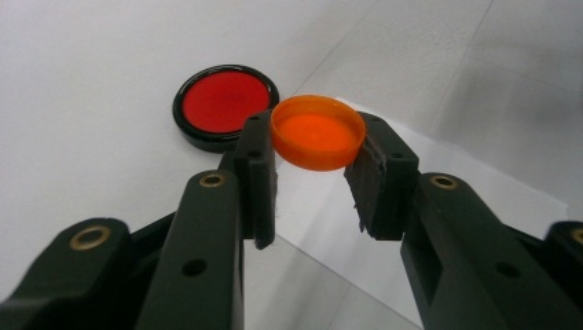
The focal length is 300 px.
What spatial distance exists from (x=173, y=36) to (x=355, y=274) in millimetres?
234

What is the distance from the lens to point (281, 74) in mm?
226

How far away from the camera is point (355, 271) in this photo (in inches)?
5.81

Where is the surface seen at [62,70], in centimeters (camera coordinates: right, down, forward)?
(-17.7, -7.3, 22.8)

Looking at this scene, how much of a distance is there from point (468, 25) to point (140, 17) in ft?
0.966

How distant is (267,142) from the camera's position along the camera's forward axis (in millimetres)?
77

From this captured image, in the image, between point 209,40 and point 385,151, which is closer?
point 385,151

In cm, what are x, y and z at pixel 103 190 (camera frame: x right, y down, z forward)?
(-10.9, 1.5, 17.1)

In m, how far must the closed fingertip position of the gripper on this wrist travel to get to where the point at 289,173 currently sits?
0.071

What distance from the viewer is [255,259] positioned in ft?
0.496

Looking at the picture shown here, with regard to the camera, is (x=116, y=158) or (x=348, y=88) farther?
(x=348, y=88)

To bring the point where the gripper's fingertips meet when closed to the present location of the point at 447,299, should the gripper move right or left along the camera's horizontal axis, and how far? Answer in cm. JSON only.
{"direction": "right", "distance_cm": 2.3}

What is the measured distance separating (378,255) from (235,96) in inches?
5.11

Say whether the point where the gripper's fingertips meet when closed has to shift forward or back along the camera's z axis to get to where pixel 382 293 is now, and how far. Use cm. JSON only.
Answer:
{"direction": "forward", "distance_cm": 3.4}

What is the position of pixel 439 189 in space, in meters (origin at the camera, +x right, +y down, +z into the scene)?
(0.031, 0.005, 0.063)

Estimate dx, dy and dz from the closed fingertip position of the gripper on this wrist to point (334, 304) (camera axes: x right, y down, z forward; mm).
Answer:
(16, 70, 32)

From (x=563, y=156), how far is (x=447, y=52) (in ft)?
0.368

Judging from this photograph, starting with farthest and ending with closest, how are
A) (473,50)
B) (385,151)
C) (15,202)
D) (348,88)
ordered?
(473,50), (348,88), (15,202), (385,151)

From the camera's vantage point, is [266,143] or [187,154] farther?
[187,154]

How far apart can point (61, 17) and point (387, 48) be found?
11.44 inches

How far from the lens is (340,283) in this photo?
145 millimetres

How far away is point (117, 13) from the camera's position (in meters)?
0.271

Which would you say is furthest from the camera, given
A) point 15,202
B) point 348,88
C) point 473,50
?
point 473,50

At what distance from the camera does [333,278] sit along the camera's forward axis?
5.75 inches

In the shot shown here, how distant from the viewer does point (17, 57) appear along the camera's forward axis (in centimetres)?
23.7

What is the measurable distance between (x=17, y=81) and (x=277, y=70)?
7.62 inches

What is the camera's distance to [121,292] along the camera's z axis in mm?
51
